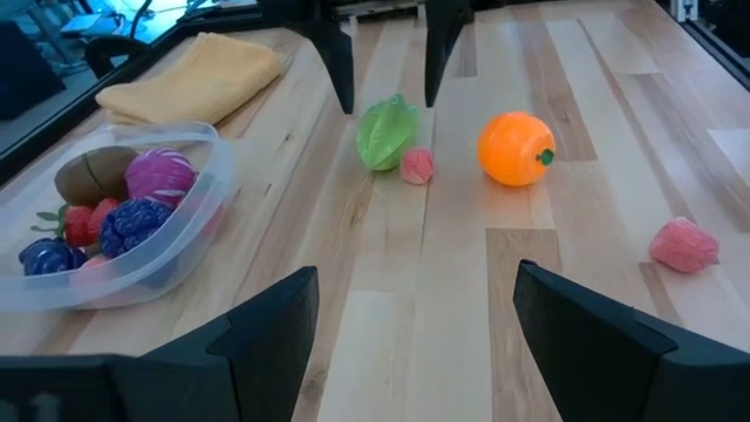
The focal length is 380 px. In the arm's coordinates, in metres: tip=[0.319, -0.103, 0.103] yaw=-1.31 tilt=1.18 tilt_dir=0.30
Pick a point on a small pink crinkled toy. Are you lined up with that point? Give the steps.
Small pink crinkled toy: pixel (683, 247)
Where the gripper would land if lowered vertically: below the image
Error right in the image ≈ 0.159 m
Error up in the image ≈ 0.080 m
Image right, in the arm's axes = (cos(yaw), sin(yaw)) = (cos(-1.31), sin(-1.31)) = (0.258, -0.966)
Image up, in the arm's axes = (-sin(yaw), cos(yaw)) = (0.966, 0.258)
Move = error right × image right + error up × image up = 0.159 × (0.258, -0.966) + 0.080 × (0.966, 0.258) = (0.118, -0.133) m
New position = tip + move = (0.319, -0.103) + (0.118, -0.133) = (0.437, -0.236) m
Length of the move = √(0.118² + (-0.133)²) = 0.178 m
Lined up (within 0.02 m)? 0.178 ≥ 0.02, so no
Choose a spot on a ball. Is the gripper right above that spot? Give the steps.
Ball: pixel (159, 174)
Where the gripper would land if lowered vertically: below the image
Error right in the image ≈ -0.186 m
Error up in the image ≈ 0.168 m
Image right, in the arm's axes = (cos(yaw), sin(yaw)) = (cos(-1.31), sin(-1.31)) = (0.258, -0.966)
Image up, in the arm's axes = (-sin(yaw), cos(yaw)) = (0.966, 0.258)
Move = error right × image right + error up × image up = -0.186 × (0.258, -0.966) + 0.168 × (0.966, 0.258) = (0.114, 0.223) m
New position = tip + move = (0.319, -0.103) + (0.114, 0.223) = (0.433, 0.120) m
Length of the move = √(0.114² + 0.223²) = 0.250 m
Lined up (within 0.02 m)? 0.250 ≥ 0.02, so no
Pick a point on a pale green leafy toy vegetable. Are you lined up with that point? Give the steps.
Pale green leafy toy vegetable: pixel (387, 134)
Where the gripper would land if lowered vertically: below the image
Error right in the image ≈ -0.011 m
Error up in the image ≈ 0.212 m
Image right, in the arm's axes = (cos(yaw), sin(yaw)) = (cos(-1.31), sin(-1.31)) = (0.258, -0.966)
Image up, in the arm's axes = (-sin(yaw), cos(yaw)) = (0.966, 0.258)
Move = error right × image right + error up × image up = -0.011 × (0.258, -0.966) + 0.212 × (0.966, 0.258) = (0.202, 0.065) m
New position = tip + move = (0.319, -0.103) + (0.202, 0.065) = (0.521, -0.038) m
Length of the move = √(0.202² + 0.065²) = 0.212 m
Lined up (within 0.02 m)? 0.212 ≥ 0.02, so no
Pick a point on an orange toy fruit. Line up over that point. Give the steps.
Orange toy fruit: pixel (517, 141)
Where the gripper would land if lowered vertically: below the image
Error right in the image ≈ 0.083 m
Error up in the image ≈ 0.166 m
Image right, in the arm's axes = (cos(yaw), sin(yaw)) = (cos(-1.31), sin(-1.31)) = (0.258, -0.966)
Image up, in the arm's axes = (-sin(yaw), cos(yaw)) = (0.966, 0.258)
Move = error right × image right + error up × image up = 0.083 × (0.258, -0.966) + 0.166 × (0.966, 0.258) = (0.182, -0.037) m
New position = tip + move = (0.319, -0.103) + (0.182, -0.037) = (0.501, -0.140) m
Length of the move = √(0.182² + (-0.037)²) = 0.186 m
Lined up before moving (within 0.02 m)? 0.186 ≥ 0.02, so no
